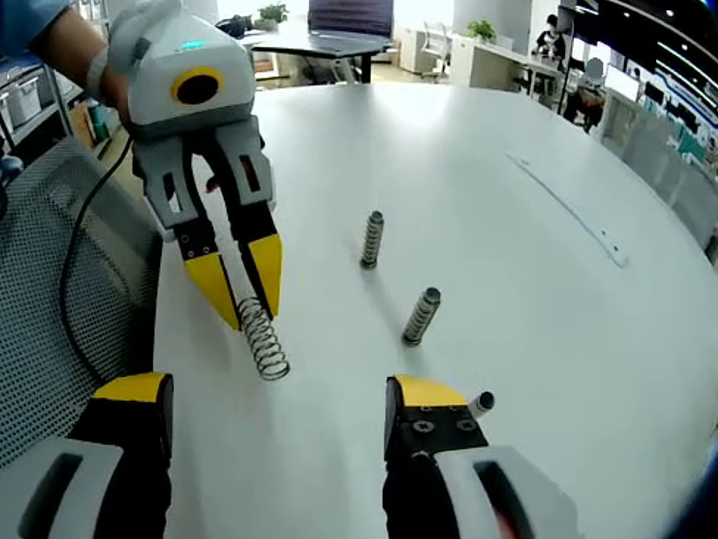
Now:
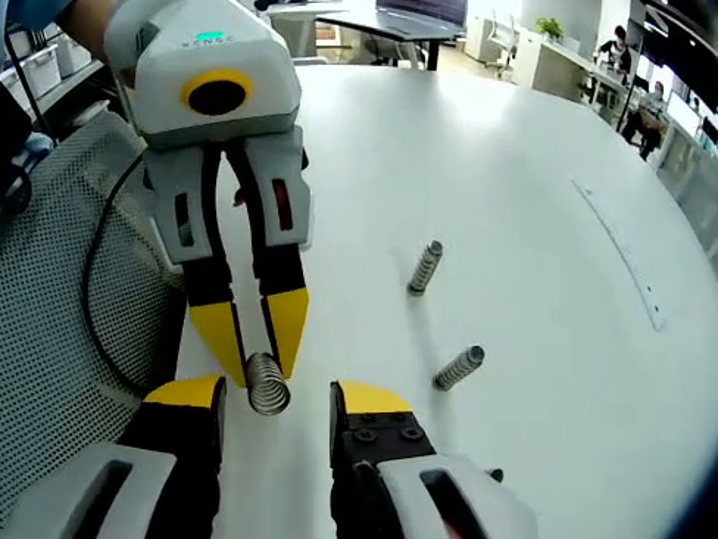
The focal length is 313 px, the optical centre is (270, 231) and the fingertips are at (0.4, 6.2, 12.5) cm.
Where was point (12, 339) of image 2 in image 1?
out of view
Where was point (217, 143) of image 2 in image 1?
[193, 132]
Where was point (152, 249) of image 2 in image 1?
[117, 269]
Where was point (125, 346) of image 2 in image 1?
[100, 352]
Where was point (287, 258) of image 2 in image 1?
[259, 215]
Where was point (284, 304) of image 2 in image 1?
[262, 250]
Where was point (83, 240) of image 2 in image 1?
[56, 256]
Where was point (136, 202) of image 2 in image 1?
[102, 224]
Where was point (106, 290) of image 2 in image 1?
[81, 300]
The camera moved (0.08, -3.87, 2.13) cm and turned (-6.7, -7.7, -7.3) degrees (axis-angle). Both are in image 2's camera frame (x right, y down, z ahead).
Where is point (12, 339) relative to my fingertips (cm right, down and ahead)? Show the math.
Match in image 1: out of view, so can't triangulate
Depth ~ 14.7 cm
Right of the camera ~ -17.4 cm
Down from the camera ~ 7.2 cm
From the fingertips = (right, down, depth) - fingertips = (-17.4, 7.2, 14.7) - (0.4, 6.2, 12.5) = (-17.8, 1.0, 2.2) cm
Would the fingertips close on that exact spot? no
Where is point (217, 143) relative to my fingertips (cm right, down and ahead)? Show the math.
Match in image 1: (193, 132)
Lens distortion: too large to triangulate
Depth ~ 15.6 cm
Right of the camera ~ -2.8 cm
Down from the camera ~ -4.6 cm
From the fingertips = (right, down, depth) - fingertips = (-2.8, -4.6, 15.6) - (0.4, 6.2, 12.5) = (-3.2, -10.8, 3.1) cm
Would the fingertips close on that exact spot? no
